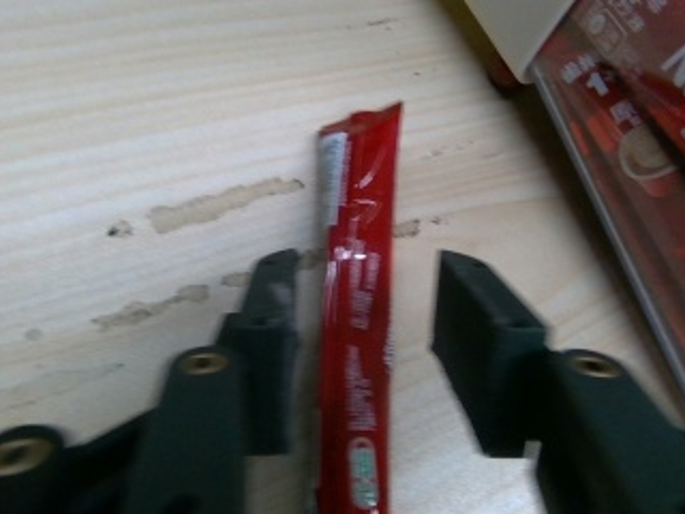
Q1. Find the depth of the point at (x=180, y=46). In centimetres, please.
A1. Close to 15.1 cm.

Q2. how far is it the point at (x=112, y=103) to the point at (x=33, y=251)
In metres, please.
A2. Somewhere around 0.051 m.

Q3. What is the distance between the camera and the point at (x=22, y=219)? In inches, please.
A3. 4.7 in from the camera.

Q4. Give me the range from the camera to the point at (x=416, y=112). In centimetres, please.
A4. It's about 16.0 cm away.

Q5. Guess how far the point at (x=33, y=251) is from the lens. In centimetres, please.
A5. 11.7 cm or so.

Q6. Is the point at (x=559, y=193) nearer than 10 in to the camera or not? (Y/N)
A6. Y

